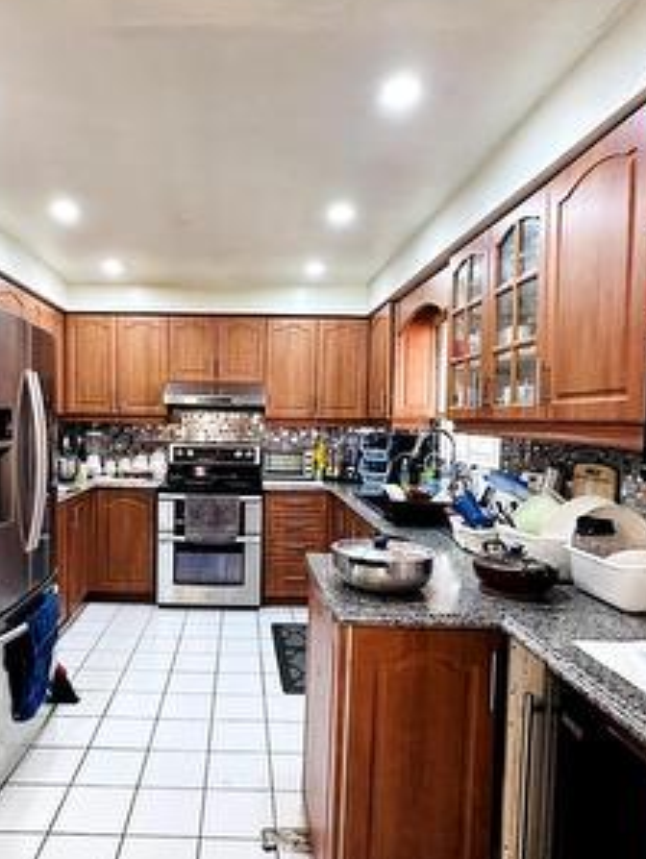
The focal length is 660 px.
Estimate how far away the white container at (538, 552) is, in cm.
205.7
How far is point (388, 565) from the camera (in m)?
1.808
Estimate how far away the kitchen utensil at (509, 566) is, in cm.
181.4
